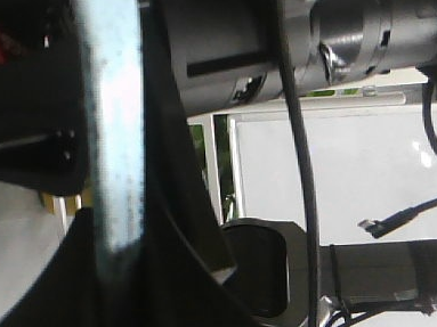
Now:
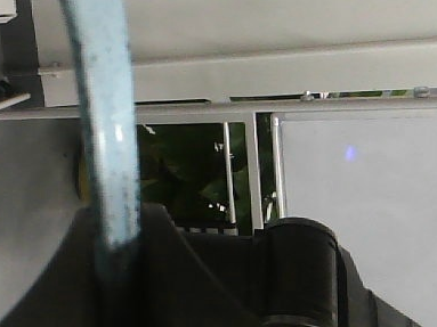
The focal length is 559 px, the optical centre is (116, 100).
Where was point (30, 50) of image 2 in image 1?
out of view
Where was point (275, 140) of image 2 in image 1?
[232, 141]
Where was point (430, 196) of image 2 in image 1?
[382, 190]
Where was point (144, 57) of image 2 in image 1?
hidden
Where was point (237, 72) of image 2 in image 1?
hidden
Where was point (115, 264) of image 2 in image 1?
on the gripper
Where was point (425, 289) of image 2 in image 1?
hidden
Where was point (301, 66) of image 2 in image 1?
hidden
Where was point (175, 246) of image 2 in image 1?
on the gripper
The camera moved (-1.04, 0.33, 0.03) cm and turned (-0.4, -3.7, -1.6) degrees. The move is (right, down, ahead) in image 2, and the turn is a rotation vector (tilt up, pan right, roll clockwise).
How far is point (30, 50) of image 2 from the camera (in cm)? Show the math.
Match in image 1: out of view, so can't triangulate
Estimated depth ≈ 166.5 cm
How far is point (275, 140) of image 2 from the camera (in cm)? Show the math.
Match in image 1: (232, 141)
Lens distortion: small
With the camera's turn undone = (232, 141) rotated by (0.4, 3.7, 1.6) degrees = (269, 141)
Disparity in x = 269 − 275 = -6 px, too small to triangulate
Estimated depth ≈ 113.4 cm
